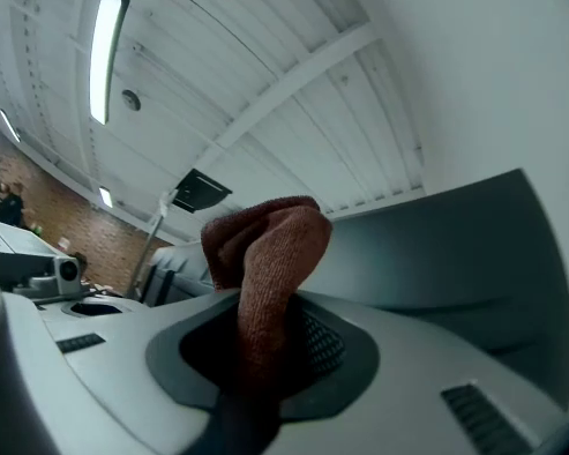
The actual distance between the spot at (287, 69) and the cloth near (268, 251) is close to 1.3 metres.
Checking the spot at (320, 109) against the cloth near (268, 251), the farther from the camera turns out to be the spot at (320, 109).
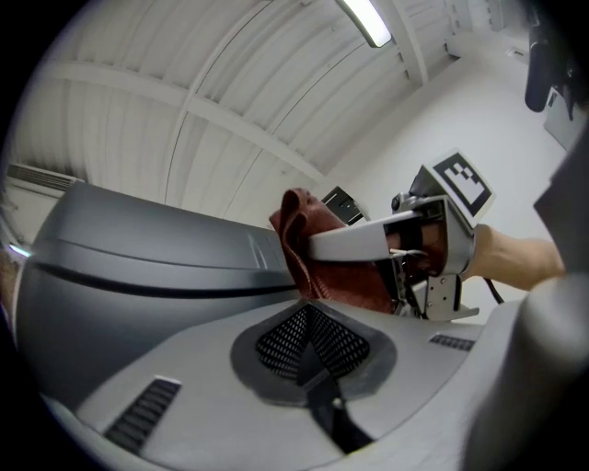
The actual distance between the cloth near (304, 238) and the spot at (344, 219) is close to 0.5 metres.
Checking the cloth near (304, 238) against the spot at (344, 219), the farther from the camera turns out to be the spot at (344, 219).
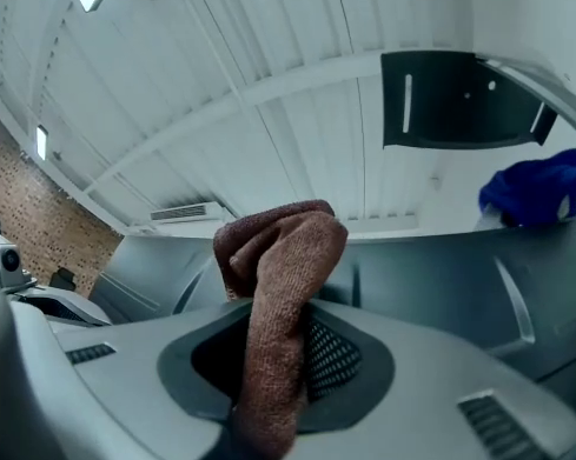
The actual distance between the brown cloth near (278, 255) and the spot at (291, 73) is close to 1.2 metres.
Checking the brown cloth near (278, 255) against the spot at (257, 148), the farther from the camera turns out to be the spot at (257, 148).
